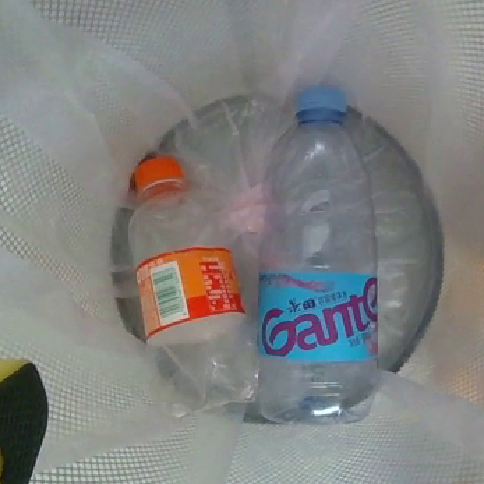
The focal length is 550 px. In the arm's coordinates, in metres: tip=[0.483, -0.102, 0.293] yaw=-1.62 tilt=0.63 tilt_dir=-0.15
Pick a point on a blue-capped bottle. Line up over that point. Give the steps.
Blue-capped bottle: pixel (318, 299)
Where the gripper would land: (286, 320)
Gap right in the picture ≈ 0.018 m
Gap up in the picture ≈ 0.012 m
Picture right, in the arm's axes = (cos(yaw), sin(yaw)) = (cos(-1.62), sin(-1.62)) = (-0.049, -0.999)
Picture up, in the arm's axes = (-sin(yaw), cos(yaw)) = (0.999, -0.049)
Move = gap right × picture right + gap up × picture up = 0.018 × (-0.049, -0.999) + 0.012 × (0.999, -0.049) = (0.011, -0.019) m
New position = tip + move = (0.483, -0.102) + (0.011, -0.019) = (0.494, -0.121) m
Length of the move = √(0.011² + (-0.019)²) = 0.022 m
Lined up before the move (within 0.02 m)? 0.022 ≥ 0.02, so no
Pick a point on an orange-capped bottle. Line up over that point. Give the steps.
Orange-capped bottle: pixel (184, 292)
Where the gripper would land: (286, 320)
Gap right in the picture ≈ -0.056 m
Gap up in the picture ≈ 0.014 m
Picture right, in the arm's axes = (cos(yaw), sin(yaw)) = (cos(-1.62), sin(-1.62)) = (-0.049, -0.999)
Picture up, in the arm's axes = (-sin(yaw), cos(yaw)) = (0.999, -0.049)
Move = gap right × picture right + gap up × picture up = -0.056 × (-0.049, -0.999) + 0.014 × (0.999, -0.049) = (0.017, 0.055) m
New position = tip + move = (0.483, -0.102) + (0.017, 0.055) = (0.500, -0.047) m
Length of the move = √(0.017² + 0.055²) = 0.058 m
Lined up before the move (within 0.02 m)? 0.058 ≥ 0.02, so no
